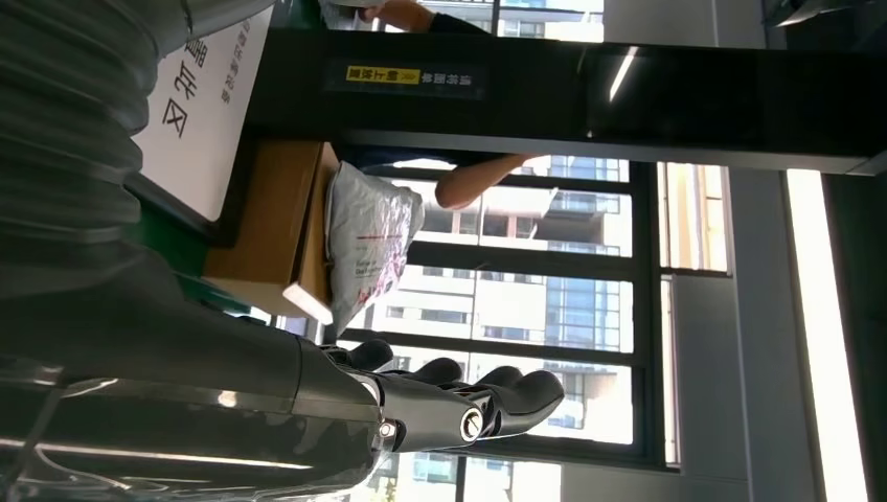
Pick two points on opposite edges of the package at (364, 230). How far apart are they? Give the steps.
True span: about 21.6 cm
Edges: (332, 310), (385, 181)
Span in pixels = sqrt((385 - 332)^2 + (310 - 181)^2) = 139 px
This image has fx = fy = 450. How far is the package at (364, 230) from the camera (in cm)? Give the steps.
Depth = focal length * true span / span in pixels = 450 * 21.6 / 139 = 69.9 cm
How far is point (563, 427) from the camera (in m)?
3.101
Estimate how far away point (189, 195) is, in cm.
47.8
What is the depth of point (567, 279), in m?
3.323
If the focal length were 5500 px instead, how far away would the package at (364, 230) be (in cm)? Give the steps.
Depth = focal length * true span / span in pixels = 5500 * 21.6 / 139 = 854.7 cm
